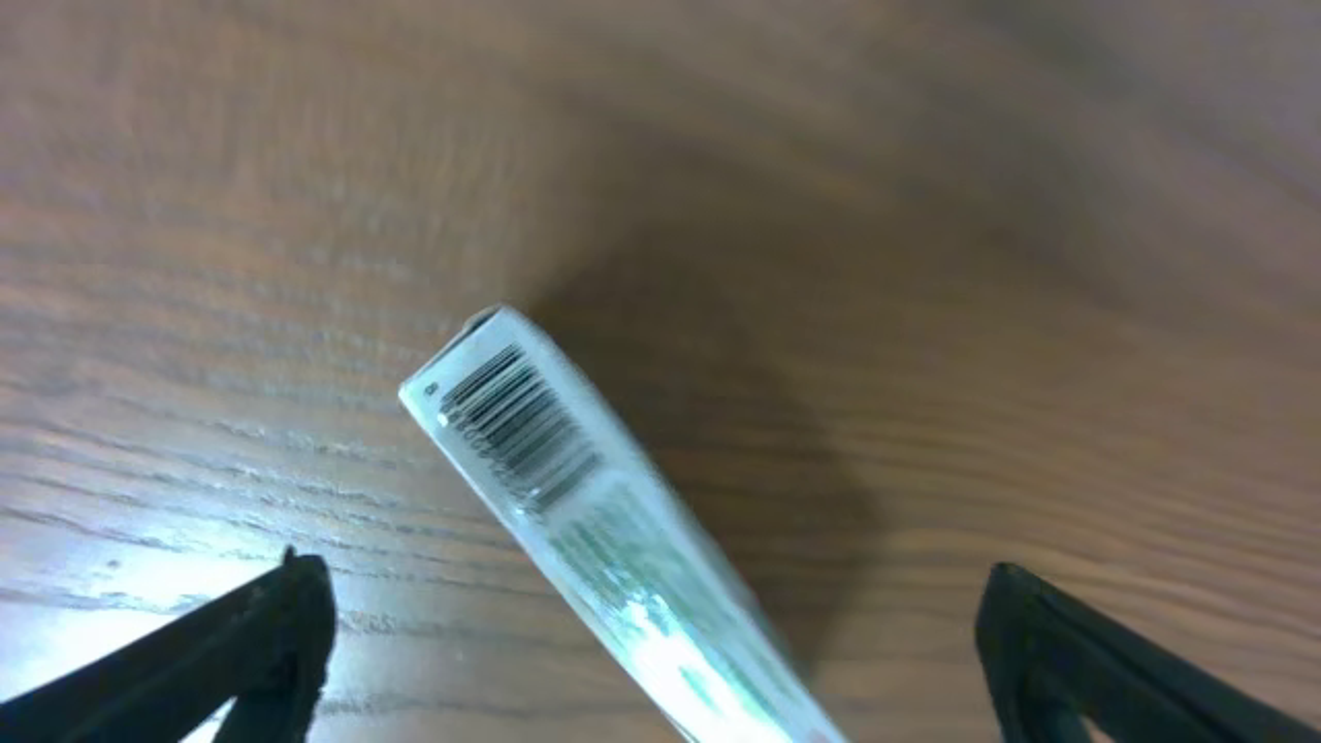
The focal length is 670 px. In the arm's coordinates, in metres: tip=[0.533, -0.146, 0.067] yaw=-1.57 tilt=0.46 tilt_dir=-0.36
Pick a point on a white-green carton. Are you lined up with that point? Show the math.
White-green carton: at (506, 405)
Going straight down, the gripper lands at: (632, 570)
Gap right in the picture: about -0.021 m
Gap up in the picture: about 0.029 m
Picture right, in the arm's axes = (cos(yaw), sin(yaw)) = (cos(-1.57), sin(-1.57)) = (0.001, -1.000)
Picture up, in the arm's axes = (-sin(yaw), cos(yaw)) = (1.000, 0.001)
Move = gap right * picture right + gap up * picture up = -0.021 * (0.001, -1.000) + 0.029 * (1.000, 0.001) = (0.029, 0.021) m
Goal = tip + move = (0.533, -0.146) + (0.029, 0.021) = (0.562, -0.125) m
Distance to move = sqrt(0.029^2 + 0.021^2) = 0.036 m
Lined up (within 0.02 m)? 0.036 >= 0.02, so no
